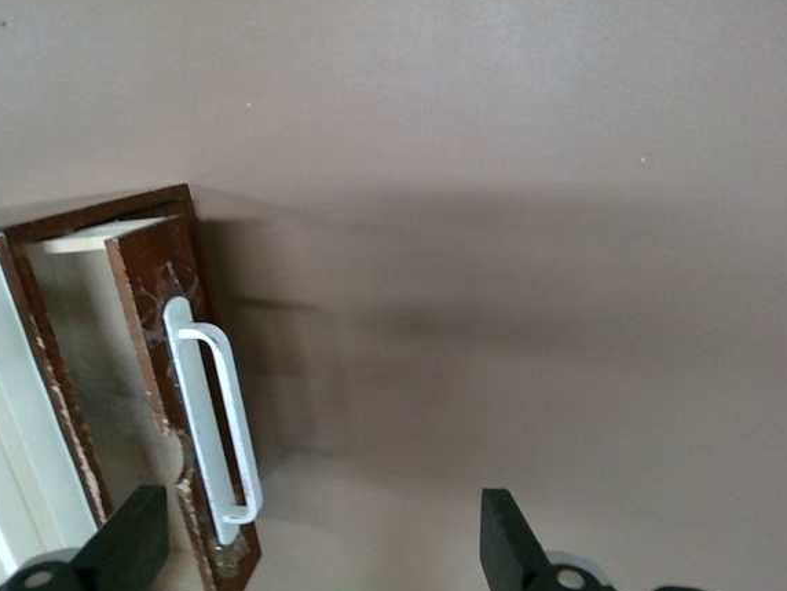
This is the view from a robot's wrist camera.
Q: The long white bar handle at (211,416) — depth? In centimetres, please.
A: It's 41.1 cm away.
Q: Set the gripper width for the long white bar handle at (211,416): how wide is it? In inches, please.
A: roughly 1.7 in
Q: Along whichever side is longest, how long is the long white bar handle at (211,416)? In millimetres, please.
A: About 182 mm.
